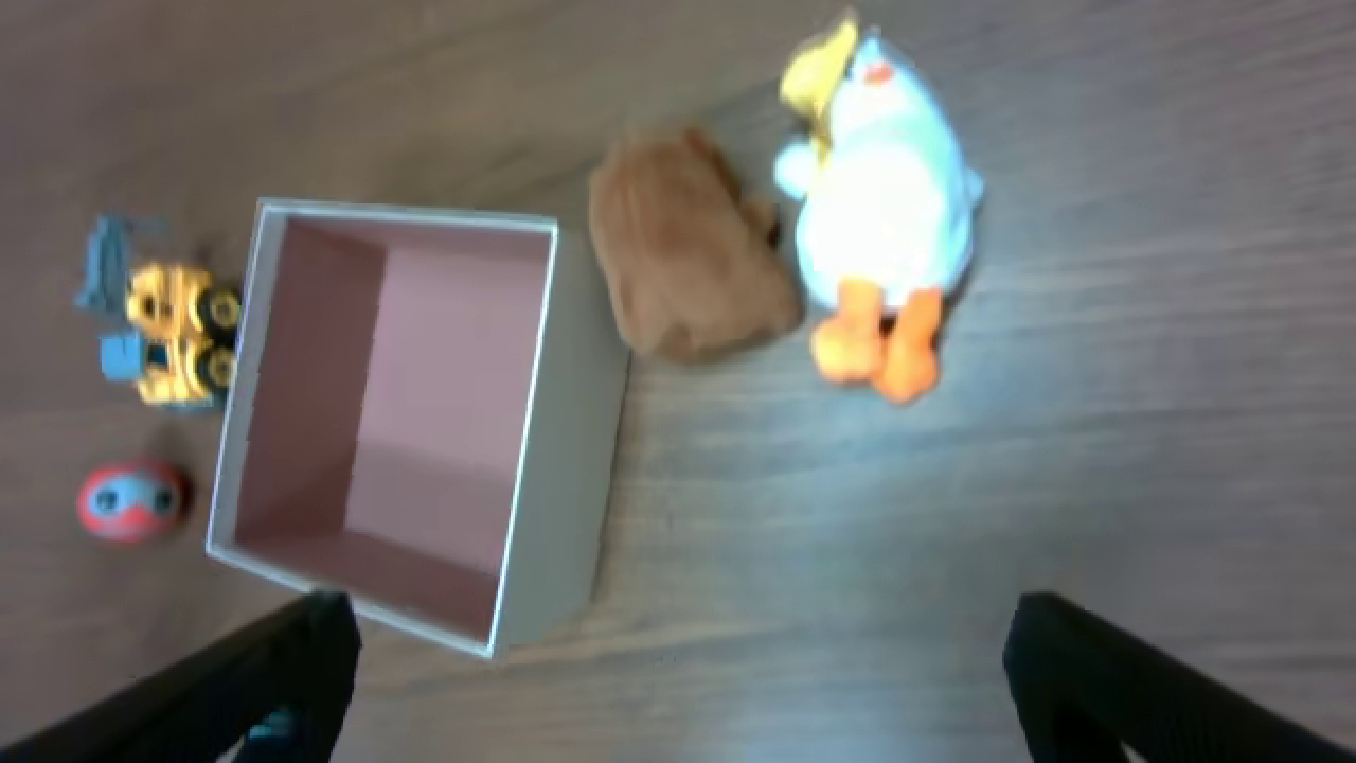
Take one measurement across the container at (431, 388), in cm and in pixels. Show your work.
Actual span ≈ 21.3 cm
Opposite edges: (232, 394), (611, 452)
Apparent span = √((611 − 232)² + (452 − 394)²) = 383 px
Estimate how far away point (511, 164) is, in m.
0.426
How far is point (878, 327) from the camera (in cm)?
29.7
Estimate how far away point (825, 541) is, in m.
0.337
